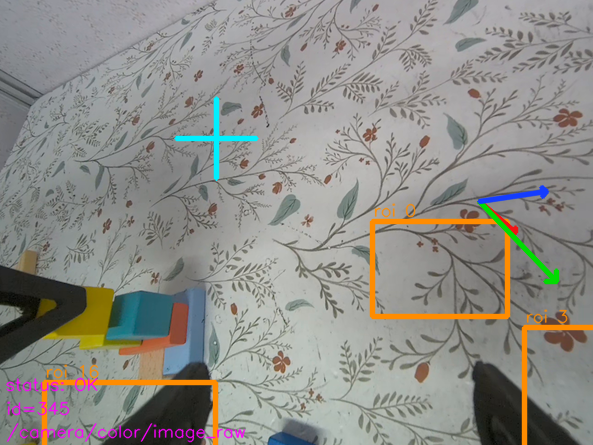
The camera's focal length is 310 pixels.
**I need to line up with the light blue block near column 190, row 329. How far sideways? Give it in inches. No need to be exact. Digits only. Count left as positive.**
+5

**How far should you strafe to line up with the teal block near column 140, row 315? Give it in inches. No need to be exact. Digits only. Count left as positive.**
+6

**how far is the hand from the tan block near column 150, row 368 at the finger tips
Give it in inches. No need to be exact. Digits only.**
9

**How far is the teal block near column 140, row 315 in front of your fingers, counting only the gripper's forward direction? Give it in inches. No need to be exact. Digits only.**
4

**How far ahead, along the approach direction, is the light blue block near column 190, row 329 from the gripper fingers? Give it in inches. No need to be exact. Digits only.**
5

